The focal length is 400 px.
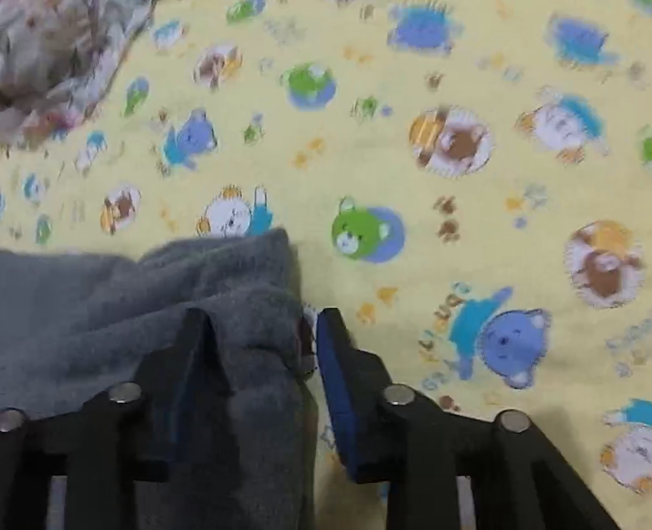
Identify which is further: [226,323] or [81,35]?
[81,35]

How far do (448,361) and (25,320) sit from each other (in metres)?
0.212

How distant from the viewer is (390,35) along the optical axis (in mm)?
166

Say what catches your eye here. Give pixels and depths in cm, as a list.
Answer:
- sheet (522, 115): 13.7 cm
- crumpled floral cloth (38, 5): 20.7 cm

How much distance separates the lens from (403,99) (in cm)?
15.5

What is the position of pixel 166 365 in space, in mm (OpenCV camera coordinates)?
(-38, 25, 89)

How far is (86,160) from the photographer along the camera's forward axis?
22.4cm

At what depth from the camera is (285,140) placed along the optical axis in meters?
0.168

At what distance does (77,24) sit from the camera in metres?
0.228

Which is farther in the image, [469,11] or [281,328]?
[469,11]

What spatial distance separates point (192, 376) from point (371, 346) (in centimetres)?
6.7

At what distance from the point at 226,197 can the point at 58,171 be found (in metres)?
0.166

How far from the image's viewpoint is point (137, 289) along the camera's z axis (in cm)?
13.7

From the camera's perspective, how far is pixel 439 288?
13.4 centimetres

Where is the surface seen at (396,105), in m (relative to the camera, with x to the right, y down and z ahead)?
(0.031, -0.065, 0.155)

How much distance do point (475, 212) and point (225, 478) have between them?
122 millimetres

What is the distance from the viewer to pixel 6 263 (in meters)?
0.189

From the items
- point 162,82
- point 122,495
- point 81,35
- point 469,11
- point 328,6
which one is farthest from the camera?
point 81,35
